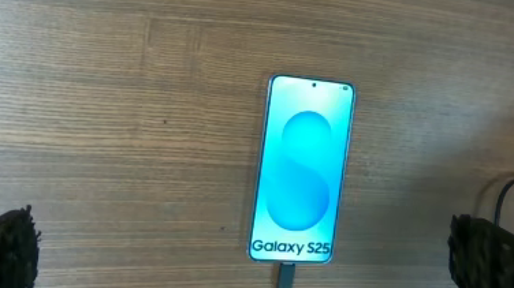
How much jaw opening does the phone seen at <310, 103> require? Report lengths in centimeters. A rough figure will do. Best guess: 7 cm.
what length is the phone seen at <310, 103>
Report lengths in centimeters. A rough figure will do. Around 14 cm long.
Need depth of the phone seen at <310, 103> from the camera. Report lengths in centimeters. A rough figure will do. 34 cm or so.
